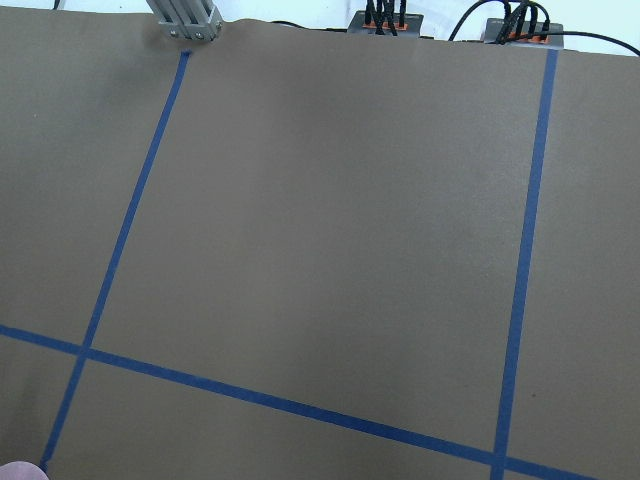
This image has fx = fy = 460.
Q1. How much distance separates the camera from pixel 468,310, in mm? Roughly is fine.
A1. Around 411mm.

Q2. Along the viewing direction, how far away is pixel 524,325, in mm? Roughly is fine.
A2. Roughly 400mm from the viewpoint.

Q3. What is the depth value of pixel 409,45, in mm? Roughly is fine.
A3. Approximately 501mm.

